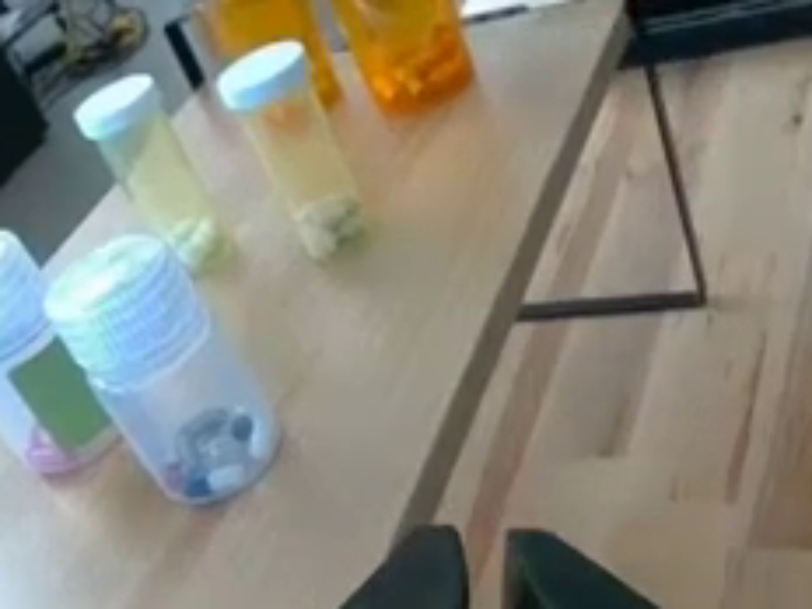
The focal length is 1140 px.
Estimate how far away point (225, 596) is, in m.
0.250
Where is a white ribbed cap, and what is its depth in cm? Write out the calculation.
Location: (267, 75)
Edges: (222, 96), (307, 54)
Apparent span = √((307 - 222)² + (96 - 54)²) = 95 px
True span ≈ 2.6 cm
Depth = focal length · true span / apparent span = 1140 · 2.6 / 95 = 31.2 cm
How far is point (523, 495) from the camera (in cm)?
44.9
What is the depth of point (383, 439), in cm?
27.2
